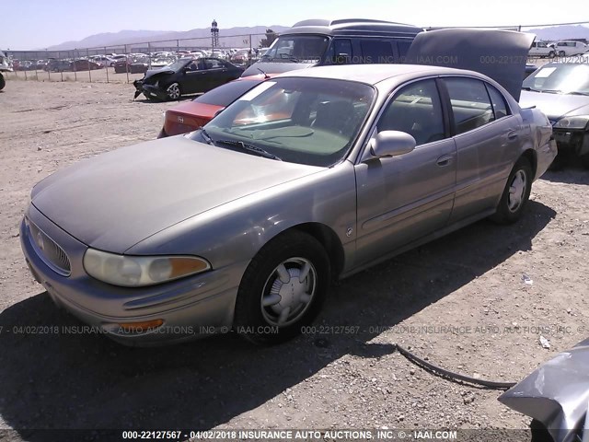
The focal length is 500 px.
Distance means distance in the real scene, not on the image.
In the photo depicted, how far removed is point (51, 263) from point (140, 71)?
35.7 m

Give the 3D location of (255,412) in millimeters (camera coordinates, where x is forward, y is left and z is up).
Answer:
(2602, 203, -994)

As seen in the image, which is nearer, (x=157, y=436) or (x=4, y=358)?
(x=157, y=436)

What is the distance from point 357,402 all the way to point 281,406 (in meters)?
0.41

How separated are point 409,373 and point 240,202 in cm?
140

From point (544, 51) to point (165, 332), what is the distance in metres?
36.8

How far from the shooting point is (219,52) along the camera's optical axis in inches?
1486

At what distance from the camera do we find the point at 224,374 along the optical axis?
2.89 m

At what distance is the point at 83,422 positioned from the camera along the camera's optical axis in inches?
99.0

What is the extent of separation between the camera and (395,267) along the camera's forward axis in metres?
4.23

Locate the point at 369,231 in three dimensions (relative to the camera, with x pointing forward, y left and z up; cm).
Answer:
(342, -51, -7)

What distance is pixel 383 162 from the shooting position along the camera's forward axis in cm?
344

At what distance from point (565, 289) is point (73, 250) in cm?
355

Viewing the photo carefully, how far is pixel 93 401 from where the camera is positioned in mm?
2660

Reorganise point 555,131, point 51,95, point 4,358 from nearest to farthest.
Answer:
point 4,358, point 555,131, point 51,95

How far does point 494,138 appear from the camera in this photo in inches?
175

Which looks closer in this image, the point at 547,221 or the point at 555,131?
the point at 547,221

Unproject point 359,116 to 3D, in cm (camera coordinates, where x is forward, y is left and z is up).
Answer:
(348, -45, 72)

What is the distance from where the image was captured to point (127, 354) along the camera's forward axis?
304cm

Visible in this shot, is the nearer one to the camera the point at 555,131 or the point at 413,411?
the point at 413,411

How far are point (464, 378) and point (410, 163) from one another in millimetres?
1517

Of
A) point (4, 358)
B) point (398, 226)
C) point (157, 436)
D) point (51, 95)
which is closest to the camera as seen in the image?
point (157, 436)

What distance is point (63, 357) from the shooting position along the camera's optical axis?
2.99m
